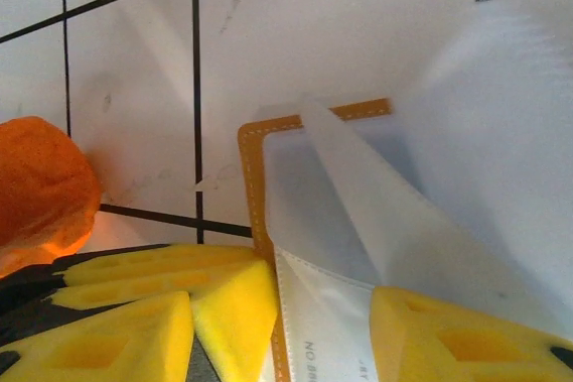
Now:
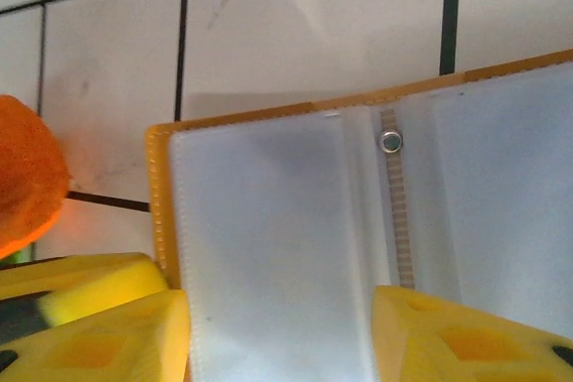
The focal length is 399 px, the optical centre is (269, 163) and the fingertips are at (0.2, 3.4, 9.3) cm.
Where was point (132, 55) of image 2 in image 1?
[150, 66]
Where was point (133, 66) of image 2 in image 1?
[151, 77]
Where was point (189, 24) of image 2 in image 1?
[202, 29]
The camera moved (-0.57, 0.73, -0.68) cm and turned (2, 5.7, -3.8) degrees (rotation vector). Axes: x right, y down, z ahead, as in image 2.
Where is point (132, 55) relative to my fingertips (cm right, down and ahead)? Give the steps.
Same point in image 1: (150, 66)
Lens distortion: small
Corrected for the turn = (150, 66) rotated by (-2, -5.7, 3.8) degrees = (113, 68)
Shift in x = 113 − 132 = -19 px
Pixels from centre = 113 − 269 = -156 px
Depth = (focal length × move right − pixels from centre × move ahead) / shift = (399 × (-0.57) − (-156) × (-0.68)) / (-19) = (-227.43 − 106.08) / (-19) = -333.51 / (-19) = 17.6 cm
Right of the camera = (x − centre x) × depth / focal length = (132 − 269) × 17.6 / 399 = -6.0 cm
Down from the camera = (y − centre y) × depth / focal length = (55 − 163) × 17.6 / 399 = -4.8 cm
From the fingertips = (right, down, depth) − fingertips = (-6.0, -4.8, 17.6) − (0.2, 3.4, 9.3) = (-6.2, -8.2, 8.3) cm
If I closed now, would that point be between the fingertips? no
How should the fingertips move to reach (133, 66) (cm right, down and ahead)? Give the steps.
Same point in image 1: (151, 77)
Lens distortion: small
Corrected for the turn = (151, 77) rotated by (-2, -5.7, 3.8) degrees = (113, 80)
Shift in x = 113 − 133 = -20 px
Pixels from centre = 113 − 269 = -156 px
Depth = (focal length × move right − pixels from centre × move ahead) / shift = (399 × (-0.57) − (-156) × (-0.68)) / (-20) = (-227.43 − 106.08) / (-20) = -333.51 / (-20) = 16.7 cm
Right of the camera = (x − centre x) × depth / focal length = (133 − 269) × 16.7 / 399 = -5.7 cm
Down from the camera = (y − centre y) × depth / focal length = (66 − 163) × 16.7 / 399 = -4.1 cm
From the fingertips = (right, down, depth) − fingertips = (-5.7, -4.1, 16.7) − (0.2, 3.4, 9.3) = (-5.9, -7.5, 7.4) cm
If I closed now, would that point be between the fingertips? no
